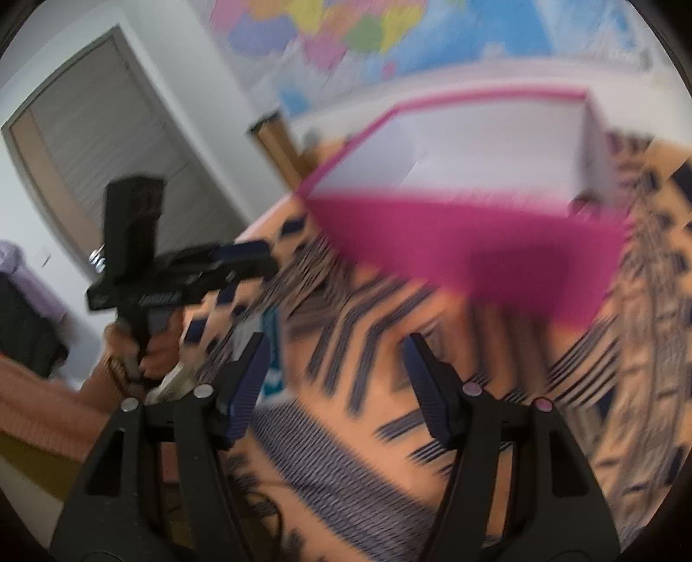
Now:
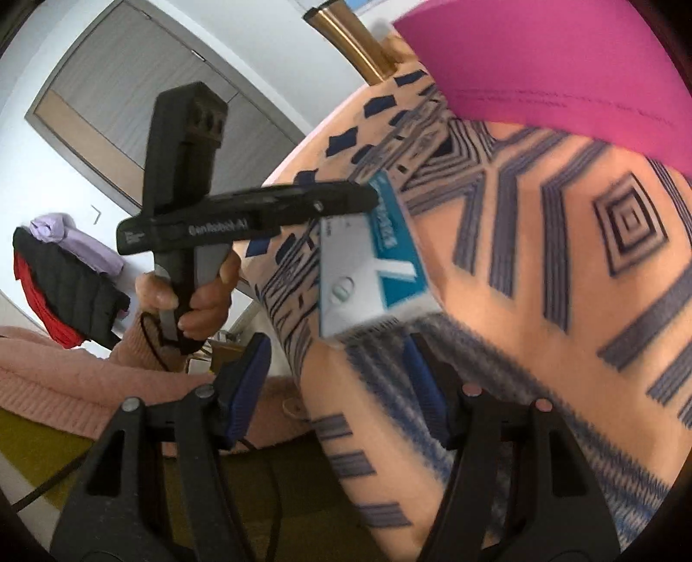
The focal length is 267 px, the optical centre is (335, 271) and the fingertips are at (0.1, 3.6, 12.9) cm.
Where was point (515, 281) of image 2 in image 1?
[335, 387]
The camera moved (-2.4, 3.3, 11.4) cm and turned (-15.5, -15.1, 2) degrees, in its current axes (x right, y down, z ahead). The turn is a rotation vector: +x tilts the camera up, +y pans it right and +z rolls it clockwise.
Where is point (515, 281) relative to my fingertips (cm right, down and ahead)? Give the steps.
In image 1: (335, 387)
Lens distortion: too large to triangulate
Depth ≈ 10.3 cm
Right of the camera ≈ 8.3 cm
Down from the camera ≈ 0.5 cm
Offset = (right, down, depth) − fingertips = (8.3, 0.5, 10.3) − (0.1, 3.6, 12.9) = (8.2, -3.1, -2.6) cm
Would the fingertips close on that exact spot? no
